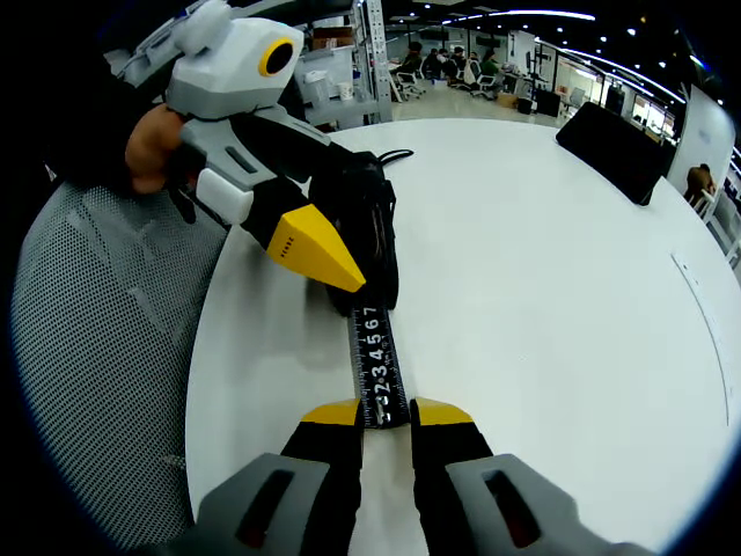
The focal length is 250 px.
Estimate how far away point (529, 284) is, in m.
0.16
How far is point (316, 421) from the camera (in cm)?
8.0
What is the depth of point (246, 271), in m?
0.20
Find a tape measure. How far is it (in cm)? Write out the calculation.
Pixel: (376, 370)
Edges: (355, 370), (397, 362)
Span in the image = sqrt((397 - 355)**2 + (370 - 362)**2) = 43 px
Physical span ~ 2.3 cm
Depth = focal length * physical span / span in the image = 250 * 2.3 / 43 = 13.4 cm
